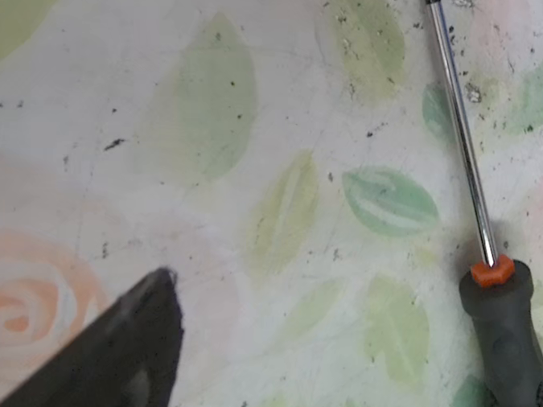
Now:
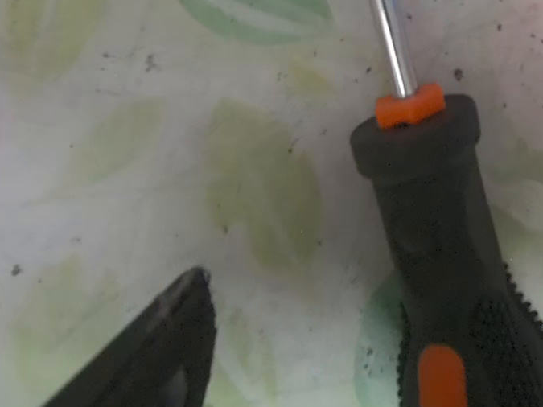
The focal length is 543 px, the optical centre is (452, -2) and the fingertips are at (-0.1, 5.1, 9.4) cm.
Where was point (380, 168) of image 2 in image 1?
[479, 309]
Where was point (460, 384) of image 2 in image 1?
out of view
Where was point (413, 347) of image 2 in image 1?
out of view
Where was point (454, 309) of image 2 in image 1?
[527, 390]
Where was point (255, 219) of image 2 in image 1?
[390, 350]
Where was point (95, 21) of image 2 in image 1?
[305, 231]
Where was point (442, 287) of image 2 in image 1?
[519, 378]
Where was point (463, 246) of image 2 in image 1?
[530, 353]
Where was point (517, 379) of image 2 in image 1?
out of view
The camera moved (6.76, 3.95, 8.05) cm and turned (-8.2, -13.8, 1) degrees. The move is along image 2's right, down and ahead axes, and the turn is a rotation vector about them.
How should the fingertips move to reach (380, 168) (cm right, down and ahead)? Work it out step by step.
Match in image 1: (479, 309)
Lens distortion: small
Without the rotation = (479, 309) rotated by (8.2, 13.8, -1) degrees = (613, 222)
Disparity in x = 613 - 380 = 233 px
Pixels from centre = 613 - 452 = 161 px
Depth = (focal length * move right - pixels from centre * move ahead) / disparity = (543 * 6.76 - 161 * 8.05) / 233 = (3670.68 - 1296.05) / 233 = 2374.63 / 233 = 10.2 cm
Right of the camera ≈ -1.4 cm
Down from the camera ≈ 3.0 cm
Offset = (right, down, depth) - fingertips = (-1.4, 3.0, 10.2) - (-0.1, 5.1, 9.4) = (-1.3, -2.1, 0.8) cm
Between the fingers? no
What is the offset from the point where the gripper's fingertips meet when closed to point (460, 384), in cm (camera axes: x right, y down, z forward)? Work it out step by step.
Match in image 1: out of view, so can't triangulate
Depth ≈ 9.4 cm
Right of the camera ≈ 0.2 cm
Down from the camera ≈ 6.3 cm
Offset = (right, down, depth) - fingertips = (0.2, 6.3, 9.4) - (-0.1, 5.1, 9.4) = (0.3, 1.2, 0.0) cm
Between the fingers? maybe
